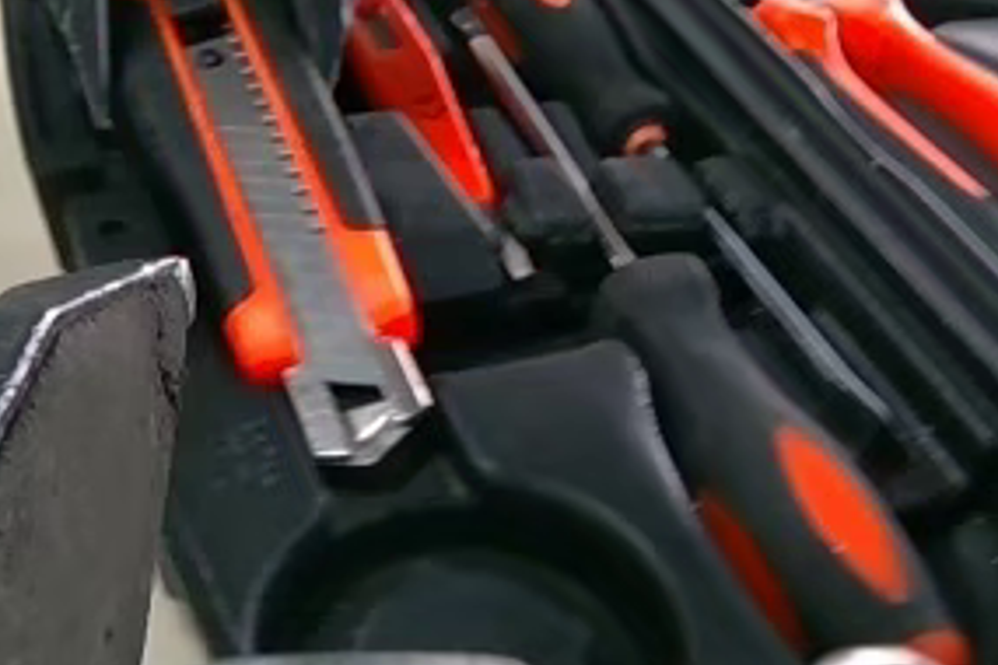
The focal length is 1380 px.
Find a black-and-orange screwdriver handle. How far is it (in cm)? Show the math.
Location: (796, 516)
Edges: (710, 528), (835, 445)
Size in pixels = √((835 − 710)² + (528 − 445)²) = 150 px
Real size ≈ 2.4 cm
Depth = focal length × real size / size in pixels = 1380 × 2.4 / 150 = 22.1 cm
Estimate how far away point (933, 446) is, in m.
0.230
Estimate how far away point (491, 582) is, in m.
0.200
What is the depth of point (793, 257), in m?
0.263
